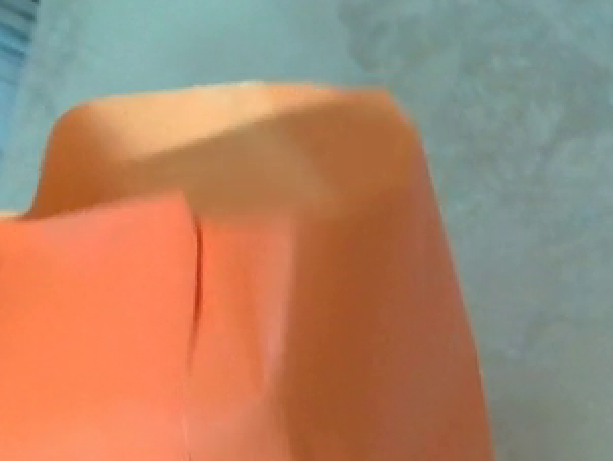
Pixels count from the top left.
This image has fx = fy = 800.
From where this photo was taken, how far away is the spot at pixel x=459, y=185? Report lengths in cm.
about 32.6 cm

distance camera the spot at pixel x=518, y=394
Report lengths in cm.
about 27.6 cm

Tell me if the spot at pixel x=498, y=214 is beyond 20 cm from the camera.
yes

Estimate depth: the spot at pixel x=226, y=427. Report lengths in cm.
about 12.9 cm

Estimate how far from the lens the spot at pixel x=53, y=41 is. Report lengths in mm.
about 733 mm

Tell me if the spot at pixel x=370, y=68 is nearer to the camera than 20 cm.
no

